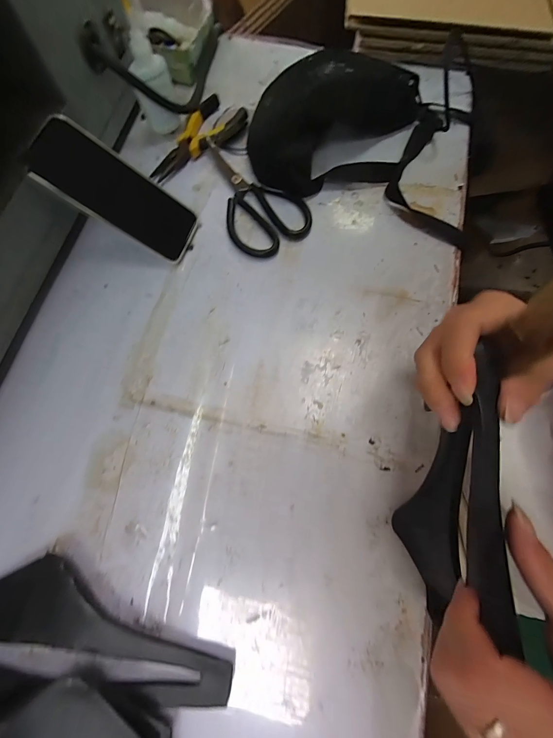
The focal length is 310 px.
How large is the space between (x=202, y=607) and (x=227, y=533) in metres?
0.061

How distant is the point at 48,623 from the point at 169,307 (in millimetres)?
305

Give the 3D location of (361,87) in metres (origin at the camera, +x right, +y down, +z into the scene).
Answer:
(0.104, -0.346, 0.379)

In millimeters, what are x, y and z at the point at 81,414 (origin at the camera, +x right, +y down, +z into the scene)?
(-205, 48, 324)

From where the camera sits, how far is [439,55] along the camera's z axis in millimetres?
451

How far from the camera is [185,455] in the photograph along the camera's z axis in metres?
0.314

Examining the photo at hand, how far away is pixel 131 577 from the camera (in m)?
0.282

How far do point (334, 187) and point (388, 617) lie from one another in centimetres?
47.6

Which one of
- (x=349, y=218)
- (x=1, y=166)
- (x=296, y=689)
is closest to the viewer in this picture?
(x=296, y=689)

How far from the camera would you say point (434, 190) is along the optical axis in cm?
40.3

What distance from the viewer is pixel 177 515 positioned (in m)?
0.298

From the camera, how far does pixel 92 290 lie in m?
0.364

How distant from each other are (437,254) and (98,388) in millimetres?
422

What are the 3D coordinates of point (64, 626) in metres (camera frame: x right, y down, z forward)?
(-0.172, 0.210, 0.251)

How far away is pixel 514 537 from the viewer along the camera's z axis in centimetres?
18.7

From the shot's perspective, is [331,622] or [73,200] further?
[73,200]

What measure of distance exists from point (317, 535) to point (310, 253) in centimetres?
31.2

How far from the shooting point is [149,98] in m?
0.389

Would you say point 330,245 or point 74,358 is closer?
point 74,358

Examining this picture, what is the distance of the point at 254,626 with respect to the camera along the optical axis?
27.0 cm

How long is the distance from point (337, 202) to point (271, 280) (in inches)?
5.71

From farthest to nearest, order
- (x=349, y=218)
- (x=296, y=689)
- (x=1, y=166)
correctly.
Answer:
(x=349, y=218) → (x=1, y=166) → (x=296, y=689)

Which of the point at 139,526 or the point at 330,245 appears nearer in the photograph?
the point at 139,526
